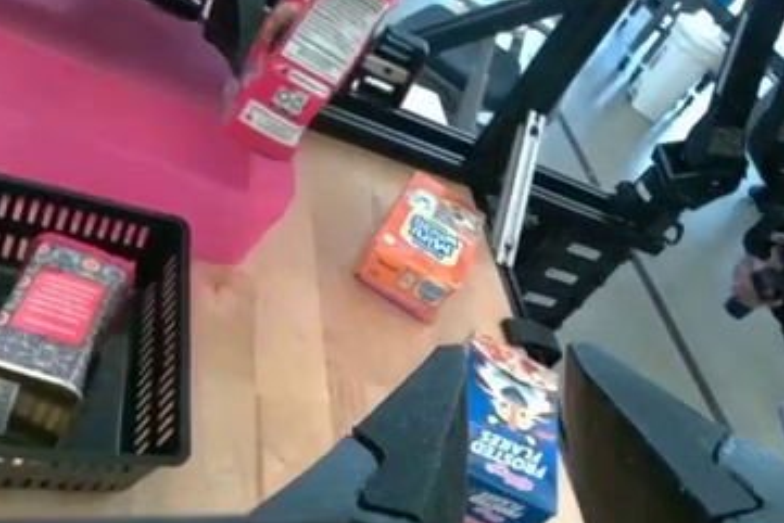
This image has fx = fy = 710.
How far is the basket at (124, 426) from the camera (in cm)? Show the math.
Physical size ≈ 14.2 cm
Edges: (16, 488), (88, 199)
Apparent size = √((88 - 16)² + (488 - 199)²) = 298 px
Depth = focal length · physical size / apparent size = 710 · 14.2 / 298 = 33.8 cm
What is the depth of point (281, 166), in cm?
46.6
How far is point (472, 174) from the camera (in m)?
0.71
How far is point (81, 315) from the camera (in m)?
0.30
